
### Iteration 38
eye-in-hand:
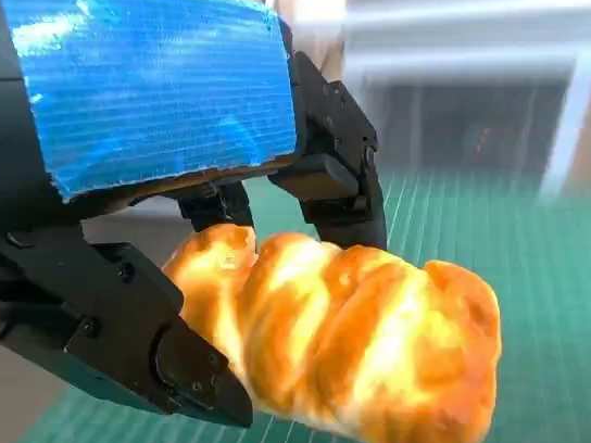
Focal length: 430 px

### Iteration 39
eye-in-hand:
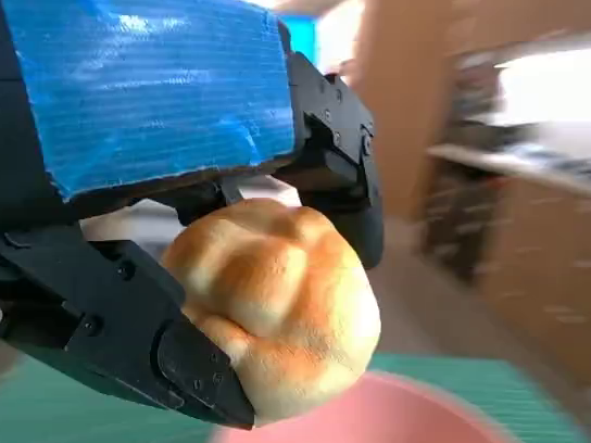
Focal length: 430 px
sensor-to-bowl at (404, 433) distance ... 316 mm
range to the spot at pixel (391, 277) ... 2673 mm
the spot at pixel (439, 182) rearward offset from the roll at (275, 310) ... 2981 mm
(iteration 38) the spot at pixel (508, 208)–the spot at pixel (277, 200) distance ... 177 mm
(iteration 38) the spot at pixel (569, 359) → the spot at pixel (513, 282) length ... 56 mm
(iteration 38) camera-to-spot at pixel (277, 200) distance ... 355 mm
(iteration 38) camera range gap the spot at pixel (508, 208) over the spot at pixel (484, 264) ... 51 mm
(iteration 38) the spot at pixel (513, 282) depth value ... 246 mm
